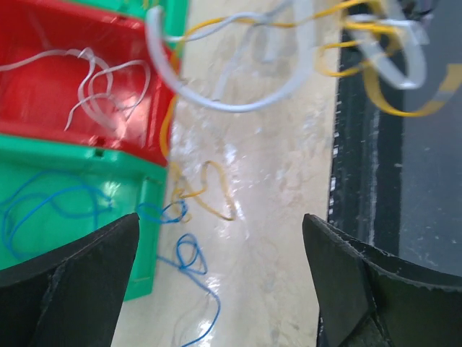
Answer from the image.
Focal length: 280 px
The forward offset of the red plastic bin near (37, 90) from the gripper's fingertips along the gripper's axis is 0.17 metres.
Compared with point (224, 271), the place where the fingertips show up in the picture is higher.
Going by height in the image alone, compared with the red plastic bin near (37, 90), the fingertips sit lower.
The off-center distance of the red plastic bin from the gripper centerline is 0.19 metres to the left.
